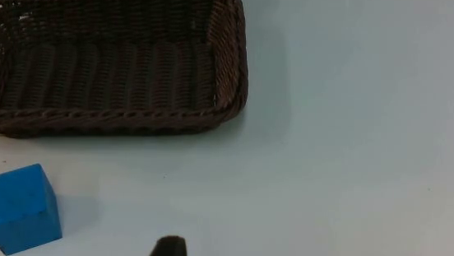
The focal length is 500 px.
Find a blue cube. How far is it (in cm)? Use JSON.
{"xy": [20, 209], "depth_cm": 40.6}
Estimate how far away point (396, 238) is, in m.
0.429
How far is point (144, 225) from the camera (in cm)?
44.7
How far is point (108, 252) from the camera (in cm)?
43.2
